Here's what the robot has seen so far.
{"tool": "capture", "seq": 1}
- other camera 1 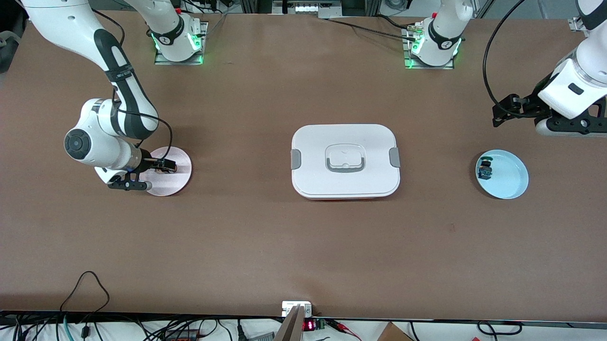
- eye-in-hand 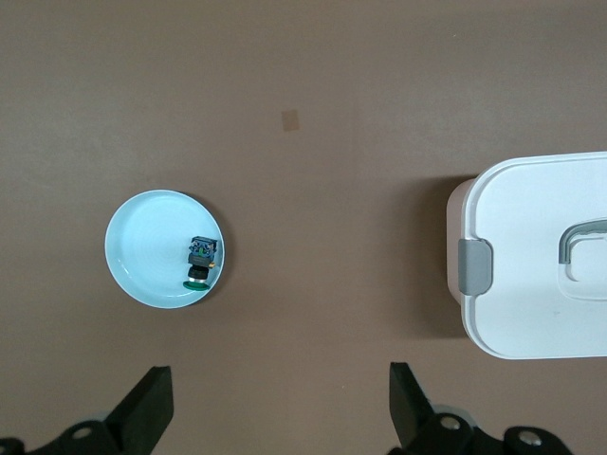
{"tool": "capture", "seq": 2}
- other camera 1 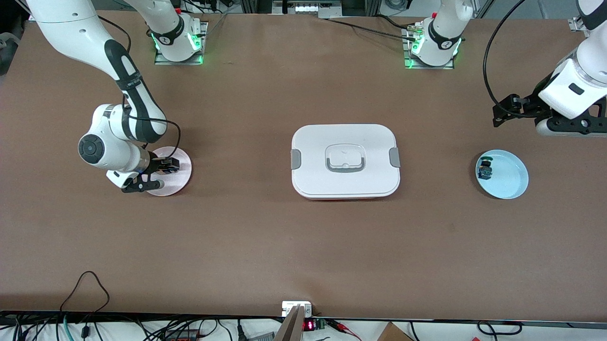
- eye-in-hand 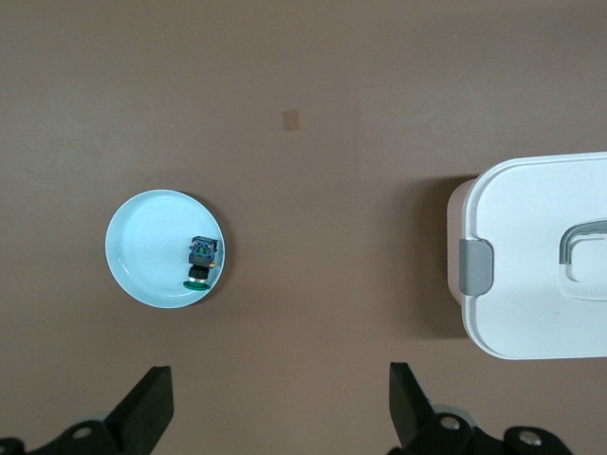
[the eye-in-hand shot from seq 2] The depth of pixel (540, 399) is 0.598 metres.
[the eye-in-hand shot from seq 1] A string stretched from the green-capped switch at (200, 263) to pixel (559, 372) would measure 0.598 metres.
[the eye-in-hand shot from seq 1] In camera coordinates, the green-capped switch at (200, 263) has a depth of 0.550 metres.
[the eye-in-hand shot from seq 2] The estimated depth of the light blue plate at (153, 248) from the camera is 0.579 metres.
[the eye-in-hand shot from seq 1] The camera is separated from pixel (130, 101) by 0.551 metres.
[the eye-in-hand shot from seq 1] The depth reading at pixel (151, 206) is 0.569 metres.
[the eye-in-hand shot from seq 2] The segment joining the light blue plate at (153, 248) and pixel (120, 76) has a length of 0.265 metres.
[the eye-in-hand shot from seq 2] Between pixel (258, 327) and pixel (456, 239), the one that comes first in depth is pixel (456, 239).
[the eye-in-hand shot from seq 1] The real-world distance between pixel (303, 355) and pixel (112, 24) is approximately 0.582 metres.
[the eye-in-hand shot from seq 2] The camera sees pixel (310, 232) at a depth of 0.571 metres.
